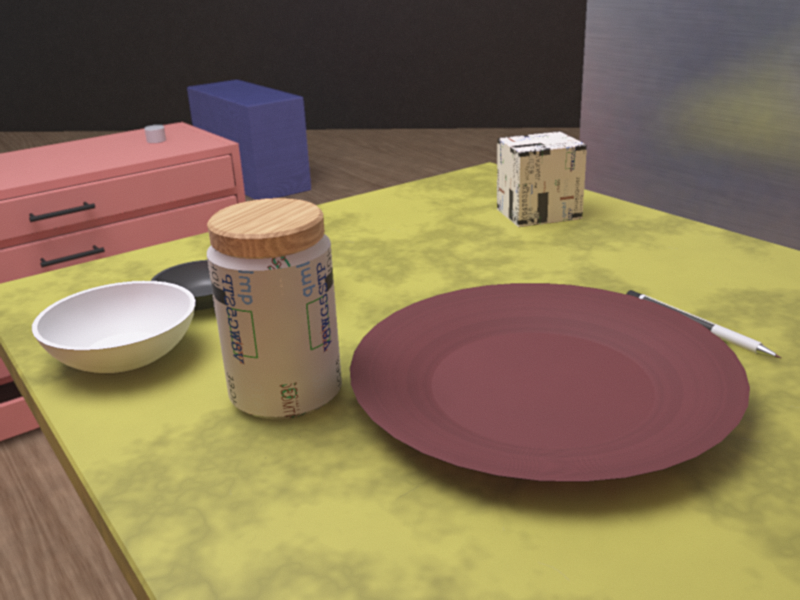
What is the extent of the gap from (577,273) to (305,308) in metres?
0.303

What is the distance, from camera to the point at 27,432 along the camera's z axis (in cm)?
162.6

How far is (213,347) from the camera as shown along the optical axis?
585mm

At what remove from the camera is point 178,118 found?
4.121 meters

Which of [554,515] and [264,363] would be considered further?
[264,363]

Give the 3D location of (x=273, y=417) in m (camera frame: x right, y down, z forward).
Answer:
(-0.078, 0.072, 0.489)

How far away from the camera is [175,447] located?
0.471 metres

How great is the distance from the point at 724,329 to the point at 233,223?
13.68 inches

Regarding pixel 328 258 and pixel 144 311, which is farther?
pixel 144 311

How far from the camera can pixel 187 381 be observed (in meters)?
0.541

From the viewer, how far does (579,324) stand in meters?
0.577

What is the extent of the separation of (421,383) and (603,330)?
145 millimetres

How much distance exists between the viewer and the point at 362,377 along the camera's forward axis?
0.499 m

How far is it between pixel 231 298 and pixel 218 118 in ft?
9.058

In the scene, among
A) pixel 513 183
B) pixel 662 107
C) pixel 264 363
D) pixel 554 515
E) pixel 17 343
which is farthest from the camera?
pixel 662 107

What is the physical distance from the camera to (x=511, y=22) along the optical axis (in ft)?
12.122

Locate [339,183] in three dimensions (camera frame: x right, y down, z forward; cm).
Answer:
(-24.1, -46.4, 315.8)
